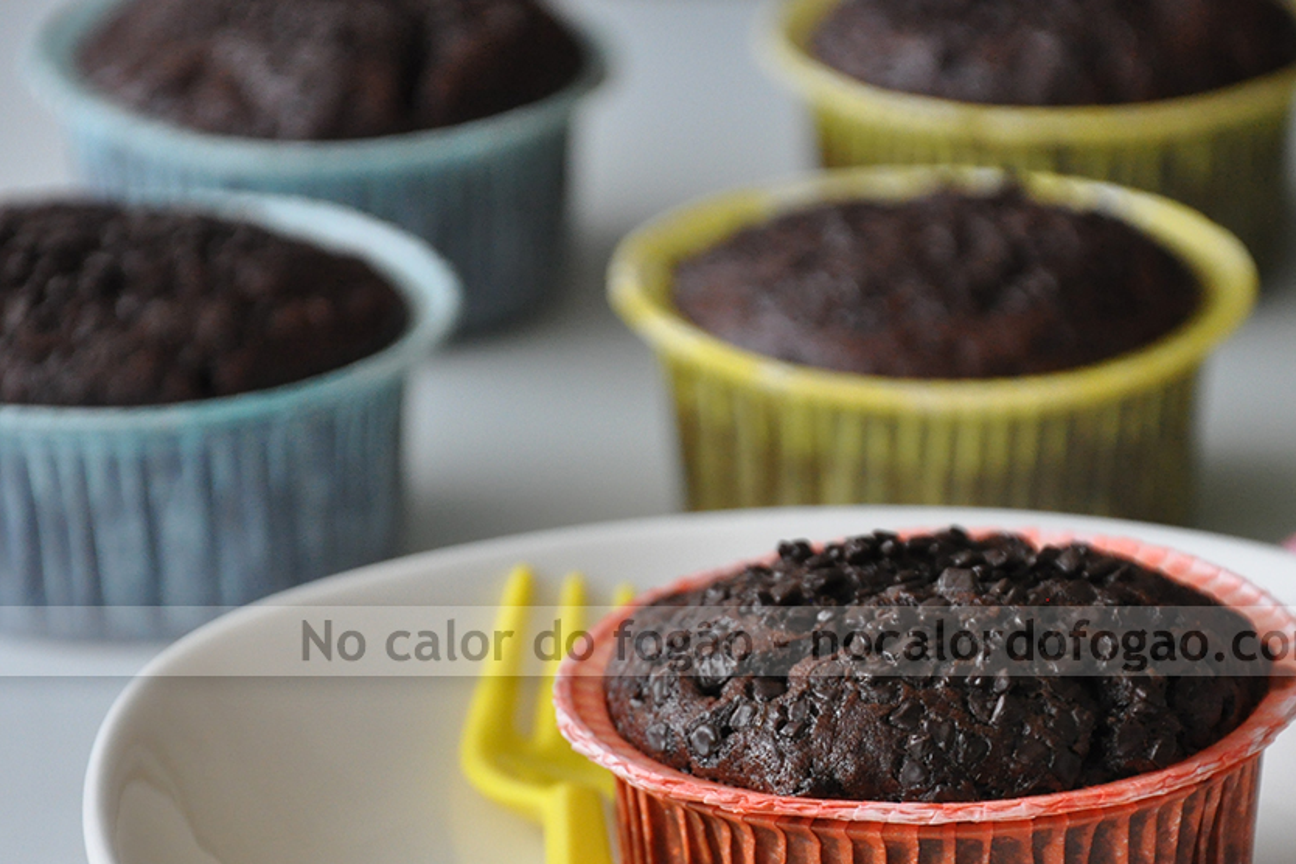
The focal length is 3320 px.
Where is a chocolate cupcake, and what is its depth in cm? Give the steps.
Pixel: (950, 810)
Edge pixels: (622, 810), (1254, 797)
Size in pixels = √((1254 − 622)² + (810 − 797)²) = 632 px
Actual size ≈ 6.1 cm
Depth = focal length × actual size / size in pixels = 3320 × 6.1 / 632 = 32.0 cm
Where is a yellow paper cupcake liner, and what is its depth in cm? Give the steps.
Pixel: (931, 420)
Edge pixels: (662, 361), (1194, 390)
Size in pixels = √((1194 − 662)² + (390 − 361)²) = 533 px
Actual size ≈ 7.2 cm
Depth = focal length × actual size / size in pixels = 3320 × 7.2 / 533 = 44.8 cm
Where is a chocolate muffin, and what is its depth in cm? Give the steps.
Pixel: (916, 712)
Edge pixels: (611, 676), (1262, 672)
Size in pixels = √((1262 − 611)² + (676 − 672)²) = 651 px
Actual size ≈ 6.3 cm
Depth = focal length × actual size / size in pixels = 3320 × 6.3 / 651 = 32.1 cm
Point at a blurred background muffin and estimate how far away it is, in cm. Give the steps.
Pixel: (934, 336)
Edge pixels: (617, 306), (1214, 342)
Size in pixels = √((1214 − 617)² + (342 − 306)²) = 598 px
Actual size ≈ 8.2 cm
Depth = focal length × actual size / size in pixels = 3320 × 8.2 / 598 = 45.5 cm
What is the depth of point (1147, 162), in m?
0.55
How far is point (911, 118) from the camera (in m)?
0.55
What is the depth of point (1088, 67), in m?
0.54
